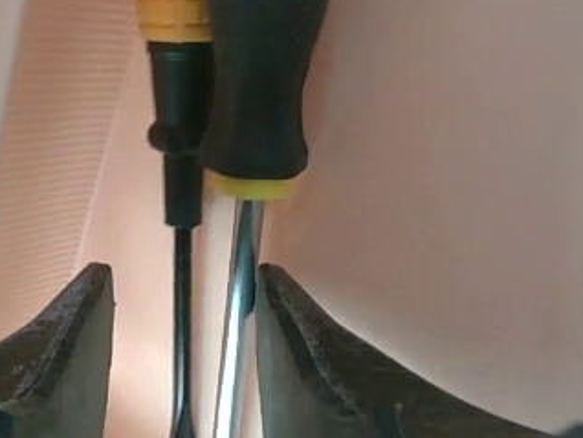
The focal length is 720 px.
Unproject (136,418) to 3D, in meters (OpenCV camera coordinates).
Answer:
(-0.043, 0.055, 0.195)

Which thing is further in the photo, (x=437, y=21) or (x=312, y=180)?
(x=312, y=180)

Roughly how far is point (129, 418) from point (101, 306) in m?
0.09

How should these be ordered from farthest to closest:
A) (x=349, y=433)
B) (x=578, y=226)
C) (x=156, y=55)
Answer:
(x=156, y=55) > (x=578, y=226) > (x=349, y=433)

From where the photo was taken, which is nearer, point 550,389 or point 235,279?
point 550,389

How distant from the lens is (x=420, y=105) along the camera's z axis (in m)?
0.14

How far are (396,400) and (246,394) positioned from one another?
0.300ft

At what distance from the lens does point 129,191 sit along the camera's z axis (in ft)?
0.57

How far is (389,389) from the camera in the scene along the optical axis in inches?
3.43

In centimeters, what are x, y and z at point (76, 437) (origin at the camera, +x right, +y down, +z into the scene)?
(-2.9, 2.9, 9.3)

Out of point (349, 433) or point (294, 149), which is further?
point (294, 149)

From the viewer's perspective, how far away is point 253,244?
15.2 centimetres

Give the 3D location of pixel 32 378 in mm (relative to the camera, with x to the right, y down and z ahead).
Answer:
(-32, 19, 84)

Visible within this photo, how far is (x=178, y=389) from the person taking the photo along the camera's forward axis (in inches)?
6.92

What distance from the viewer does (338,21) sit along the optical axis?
14.0 centimetres

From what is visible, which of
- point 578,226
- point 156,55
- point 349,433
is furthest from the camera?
point 156,55

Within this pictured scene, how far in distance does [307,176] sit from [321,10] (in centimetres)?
3.4

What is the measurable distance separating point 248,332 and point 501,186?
2.51 inches

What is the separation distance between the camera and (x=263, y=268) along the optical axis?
0.462 feet

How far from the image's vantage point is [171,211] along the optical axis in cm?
16.2

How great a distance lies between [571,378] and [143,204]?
99 mm

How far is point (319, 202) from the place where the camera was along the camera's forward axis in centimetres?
15.0

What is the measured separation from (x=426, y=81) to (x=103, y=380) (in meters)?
0.08
